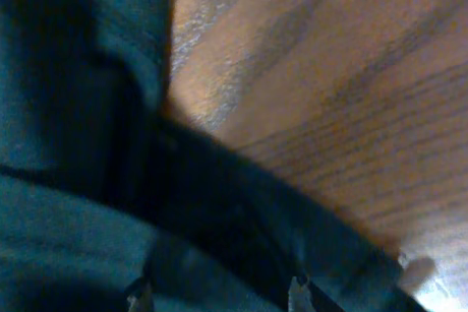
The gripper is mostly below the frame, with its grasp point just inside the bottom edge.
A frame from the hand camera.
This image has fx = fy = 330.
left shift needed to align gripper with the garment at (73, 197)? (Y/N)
Y
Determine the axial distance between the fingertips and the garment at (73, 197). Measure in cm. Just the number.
2.8
